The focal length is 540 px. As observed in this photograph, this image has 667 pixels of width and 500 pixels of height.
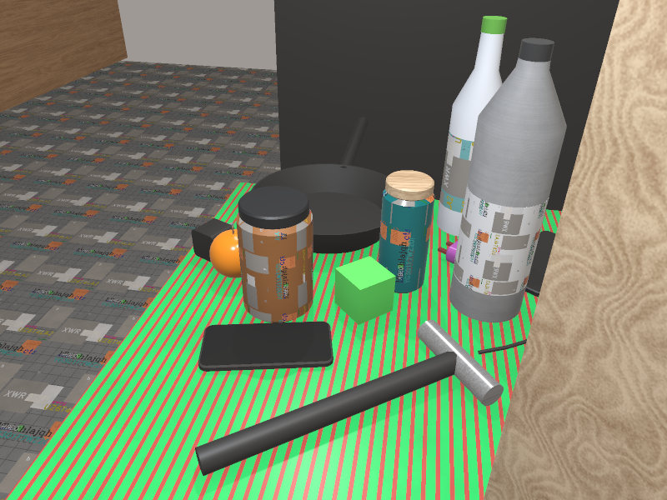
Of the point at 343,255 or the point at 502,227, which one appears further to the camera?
the point at 343,255

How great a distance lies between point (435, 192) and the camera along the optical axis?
1262mm

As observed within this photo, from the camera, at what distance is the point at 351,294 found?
63.4cm

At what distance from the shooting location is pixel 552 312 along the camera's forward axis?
0.23 metres

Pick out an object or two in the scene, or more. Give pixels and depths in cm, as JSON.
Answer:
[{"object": "pan", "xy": [338, 198], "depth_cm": 90.8}, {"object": "bottle", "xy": [508, 188], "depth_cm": 55.7}, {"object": "jar", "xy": [276, 252], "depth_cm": 58.3}, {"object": "block", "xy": [364, 289], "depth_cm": 61.7}]

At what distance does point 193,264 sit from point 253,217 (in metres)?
0.21

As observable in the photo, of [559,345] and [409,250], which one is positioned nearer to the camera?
[559,345]

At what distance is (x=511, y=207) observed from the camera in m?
0.57

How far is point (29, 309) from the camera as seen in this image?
2.09 metres

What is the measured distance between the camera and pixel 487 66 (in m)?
0.70

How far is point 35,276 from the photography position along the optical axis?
2.28 m

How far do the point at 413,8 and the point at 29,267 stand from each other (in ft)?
6.59

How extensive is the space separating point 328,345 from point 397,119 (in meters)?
0.72

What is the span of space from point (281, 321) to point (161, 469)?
8.38 inches

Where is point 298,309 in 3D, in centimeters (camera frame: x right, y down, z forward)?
(-4.1, 7.0, 63.5)

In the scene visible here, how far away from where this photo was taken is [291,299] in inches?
24.46

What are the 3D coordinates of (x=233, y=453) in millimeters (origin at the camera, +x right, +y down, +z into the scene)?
(-86, 174, 465)

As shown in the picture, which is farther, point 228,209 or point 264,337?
point 228,209
